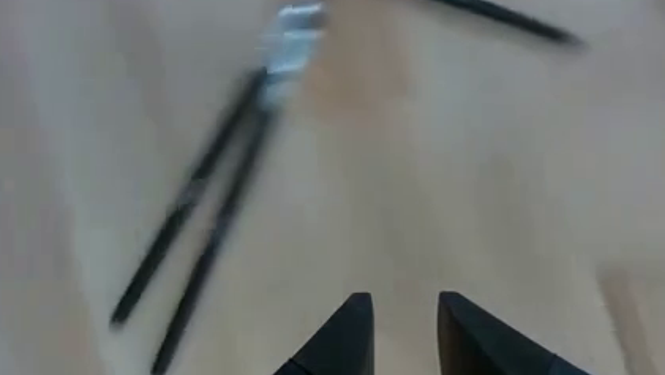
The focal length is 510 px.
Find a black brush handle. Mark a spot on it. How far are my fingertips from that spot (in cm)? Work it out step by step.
Where the fingertips would meet: at (415, 319), depth ≈ 10.9 cm
Black brush handle: at (190, 193), depth ≈ 18.1 cm
Ahead = object depth - fingertip depth = 18.1 - 10.9 = 7.2 cm
Right of the fingertips ≈ -7.2 cm
Down from the fingertips ≈ -3.2 cm
Straight-line distance = √(ahead² + right² + down²) = √(7.2² + (-7.2)² + (-3.2)²) = 10.7 cm
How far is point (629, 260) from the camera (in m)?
0.182
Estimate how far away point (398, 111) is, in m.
0.183
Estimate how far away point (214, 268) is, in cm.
18.1
